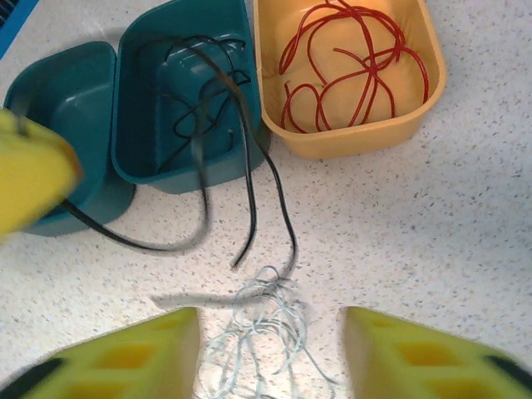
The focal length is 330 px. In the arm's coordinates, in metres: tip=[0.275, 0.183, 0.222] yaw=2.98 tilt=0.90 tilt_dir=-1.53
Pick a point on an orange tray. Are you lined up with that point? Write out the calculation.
Orange tray: at (349, 145)
Spot straight below the gripper: (332, 337)
Offset right in the picture ≈ 0.033 m
Offset up in the picture ≈ 0.162 m
Picture right, in the arm's axes = (cos(yaw), sin(yaw)) = (cos(2.98), sin(2.98)) = (-0.987, 0.161)
Picture up, in the arm's axes = (-sin(yaw), cos(yaw)) = (-0.161, -0.987)
Move = offset right · picture right + offset up · picture up = 0.033 · (-0.987, 0.161) + 0.162 · (-0.161, -0.987) = (-0.059, -0.155) m
New position = tip + move = (0.275, 0.183) + (-0.059, -0.155) = (0.216, 0.028) m
Distance to move = √((-0.059)² + (-0.155)²) = 0.166 m
Lined up (within 0.02 m)? 0.166 ≥ 0.02, so no
